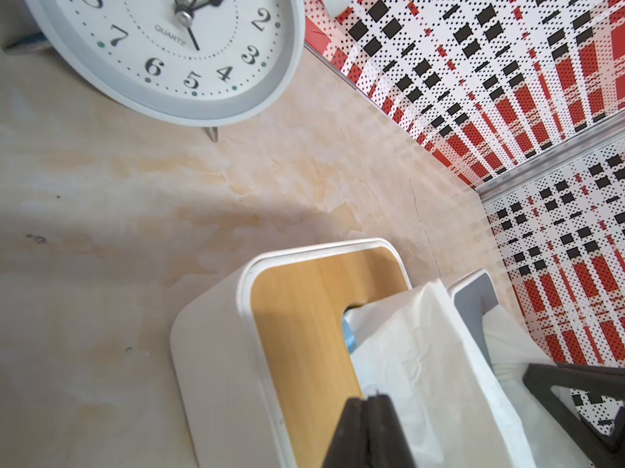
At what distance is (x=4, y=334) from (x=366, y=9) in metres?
0.435

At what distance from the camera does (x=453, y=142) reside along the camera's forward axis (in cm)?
59.6

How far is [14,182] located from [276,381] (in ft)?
0.412

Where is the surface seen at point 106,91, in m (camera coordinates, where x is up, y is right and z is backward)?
(0.061, -0.092, -0.162)

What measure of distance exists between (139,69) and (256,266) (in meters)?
0.113

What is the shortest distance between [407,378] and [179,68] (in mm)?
179

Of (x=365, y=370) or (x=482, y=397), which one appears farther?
(x=365, y=370)

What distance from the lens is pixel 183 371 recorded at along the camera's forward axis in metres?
0.147

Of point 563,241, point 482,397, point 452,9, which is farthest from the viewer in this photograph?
point 563,241

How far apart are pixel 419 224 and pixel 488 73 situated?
287 mm

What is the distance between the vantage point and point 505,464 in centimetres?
11.2

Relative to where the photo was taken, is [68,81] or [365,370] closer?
[365,370]

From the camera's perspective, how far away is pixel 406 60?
1.484ft

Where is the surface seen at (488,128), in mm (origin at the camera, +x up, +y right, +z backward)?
(196, 348, -572)

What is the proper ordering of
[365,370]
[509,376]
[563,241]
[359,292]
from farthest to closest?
[563,241] → [509,376] → [359,292] → [365,370]

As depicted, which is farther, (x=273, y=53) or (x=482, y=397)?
(x=273, y=53)

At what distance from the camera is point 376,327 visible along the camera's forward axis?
141 millimetres

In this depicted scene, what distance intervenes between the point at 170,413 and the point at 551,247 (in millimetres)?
761

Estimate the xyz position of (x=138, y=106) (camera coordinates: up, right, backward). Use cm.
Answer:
(5.8, -8.3, -17.1)

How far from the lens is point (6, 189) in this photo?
141 mm

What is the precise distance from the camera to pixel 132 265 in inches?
6.21

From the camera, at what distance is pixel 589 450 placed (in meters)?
0.161

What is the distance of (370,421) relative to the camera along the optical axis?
8.0 cm
